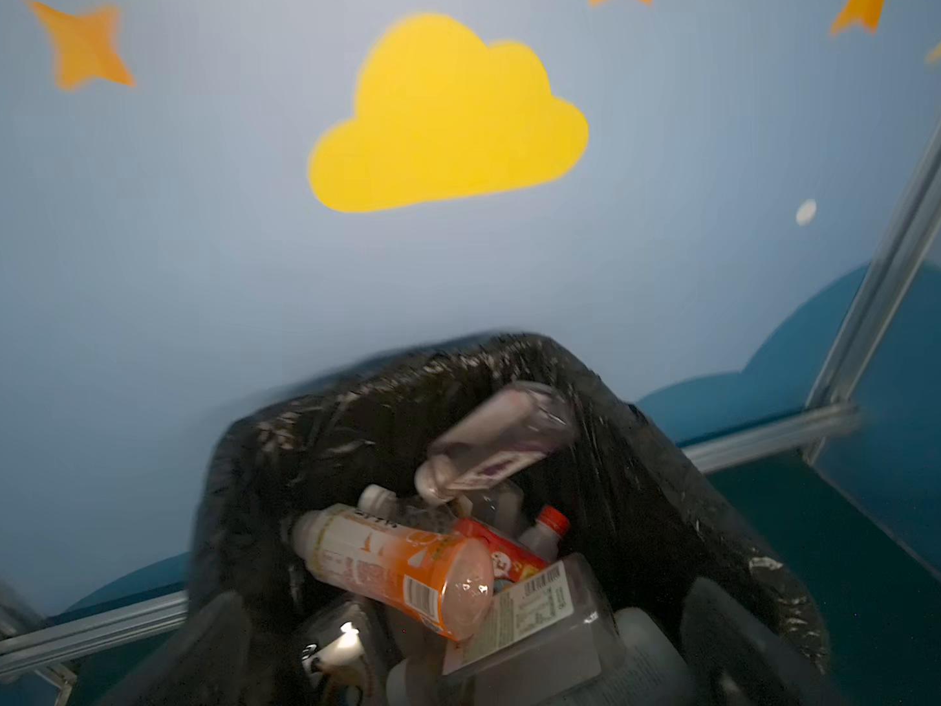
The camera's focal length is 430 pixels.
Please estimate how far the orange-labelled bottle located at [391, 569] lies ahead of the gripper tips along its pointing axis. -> 141 mm
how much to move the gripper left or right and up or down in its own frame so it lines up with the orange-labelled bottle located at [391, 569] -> 43 mm to the left, then 163 mm down
